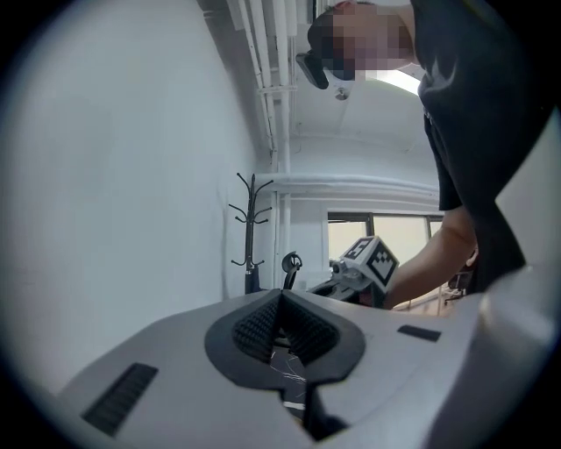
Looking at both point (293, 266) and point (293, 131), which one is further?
point (293, 131)

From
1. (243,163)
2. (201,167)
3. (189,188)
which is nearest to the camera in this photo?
(189,188)

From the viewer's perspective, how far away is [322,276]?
1.801 meters

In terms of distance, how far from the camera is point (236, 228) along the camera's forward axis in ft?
4.273

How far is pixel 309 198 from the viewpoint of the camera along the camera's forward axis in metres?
2.056

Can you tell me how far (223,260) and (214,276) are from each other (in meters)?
0.181

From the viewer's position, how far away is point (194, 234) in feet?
2.281

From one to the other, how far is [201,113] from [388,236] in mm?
3184

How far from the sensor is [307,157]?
1.985 m

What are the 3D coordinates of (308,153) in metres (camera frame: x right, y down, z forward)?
(0.465, -1.172, 1.998)

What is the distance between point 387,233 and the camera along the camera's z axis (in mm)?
2155

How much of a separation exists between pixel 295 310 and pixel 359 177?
6.149ft

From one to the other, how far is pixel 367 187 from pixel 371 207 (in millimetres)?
651

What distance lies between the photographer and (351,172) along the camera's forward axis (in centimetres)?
190.4

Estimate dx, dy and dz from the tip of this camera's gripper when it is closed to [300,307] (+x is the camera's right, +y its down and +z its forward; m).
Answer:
(0.006, 0.003, -0.029)

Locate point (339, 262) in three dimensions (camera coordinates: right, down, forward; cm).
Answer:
(10.6, 6.7, 21.7)

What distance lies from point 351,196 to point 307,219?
84.1cm

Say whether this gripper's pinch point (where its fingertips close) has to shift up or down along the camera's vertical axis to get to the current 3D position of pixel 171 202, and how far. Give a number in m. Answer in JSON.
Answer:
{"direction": "up", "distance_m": 0.161}

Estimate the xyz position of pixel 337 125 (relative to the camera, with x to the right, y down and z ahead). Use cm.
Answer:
(105.7, -180.8, 195.7)

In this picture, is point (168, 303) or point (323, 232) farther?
point (323, 232)

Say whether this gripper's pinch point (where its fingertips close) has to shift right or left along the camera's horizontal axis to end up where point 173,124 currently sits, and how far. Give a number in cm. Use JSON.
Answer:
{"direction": "left", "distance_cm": 52.8}

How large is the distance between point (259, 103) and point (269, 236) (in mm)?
2011

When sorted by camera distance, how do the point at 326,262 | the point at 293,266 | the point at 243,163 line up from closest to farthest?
the point at 293,266
the point at 243,163
the point at 326,262

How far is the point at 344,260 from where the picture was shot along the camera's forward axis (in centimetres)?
21.2

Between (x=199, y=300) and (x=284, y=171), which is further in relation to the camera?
(x=284, y=171)

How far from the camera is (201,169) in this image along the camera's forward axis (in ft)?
2.378

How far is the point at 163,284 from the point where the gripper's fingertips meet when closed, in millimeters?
668
